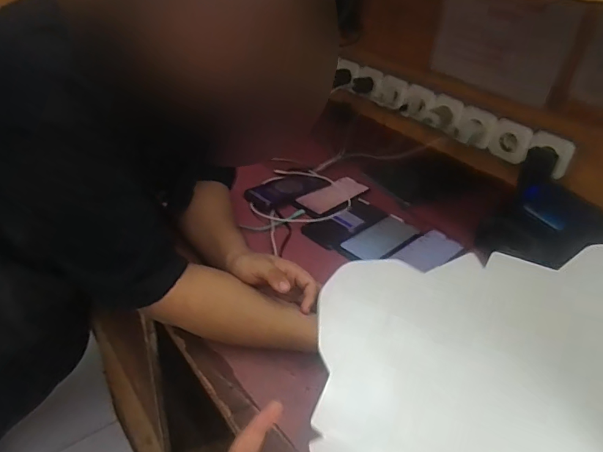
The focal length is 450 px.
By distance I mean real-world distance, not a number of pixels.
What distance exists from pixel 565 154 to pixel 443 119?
27.3 cm

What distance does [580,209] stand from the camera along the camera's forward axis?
75.2cm

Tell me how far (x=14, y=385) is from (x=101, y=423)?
49.8 cm

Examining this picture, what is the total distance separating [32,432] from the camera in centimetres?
113.8

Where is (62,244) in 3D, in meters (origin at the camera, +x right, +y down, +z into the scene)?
(-0.391, 0.031, 0.729)

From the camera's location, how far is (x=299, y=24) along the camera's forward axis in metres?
0.684

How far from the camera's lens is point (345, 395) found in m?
0.316

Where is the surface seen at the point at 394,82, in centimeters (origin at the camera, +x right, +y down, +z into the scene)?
(23.0, -35.8, 110.8)

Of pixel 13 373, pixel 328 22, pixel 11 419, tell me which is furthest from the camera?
pixel 11 419

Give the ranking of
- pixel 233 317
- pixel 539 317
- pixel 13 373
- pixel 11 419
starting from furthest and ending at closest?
pixel 11 419 > pixel 13 373 > pixel 233 317 > pixel 539 317

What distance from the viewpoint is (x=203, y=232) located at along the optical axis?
2.250ft

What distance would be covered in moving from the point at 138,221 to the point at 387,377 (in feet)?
2.028

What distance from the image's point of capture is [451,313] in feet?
0.965

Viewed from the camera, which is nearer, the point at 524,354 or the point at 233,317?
the point at 524,354

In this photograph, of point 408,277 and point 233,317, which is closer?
point 408,277

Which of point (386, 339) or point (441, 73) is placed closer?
point (386, 339)

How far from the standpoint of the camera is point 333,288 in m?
0.336

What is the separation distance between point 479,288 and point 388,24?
108.6cm

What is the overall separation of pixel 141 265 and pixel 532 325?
0.730 m

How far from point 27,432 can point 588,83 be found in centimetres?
148.9

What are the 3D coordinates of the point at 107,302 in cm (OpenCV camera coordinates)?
(-37.1, 14.7, 85.2)

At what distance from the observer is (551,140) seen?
2.795 feet

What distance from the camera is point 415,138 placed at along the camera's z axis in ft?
3.331
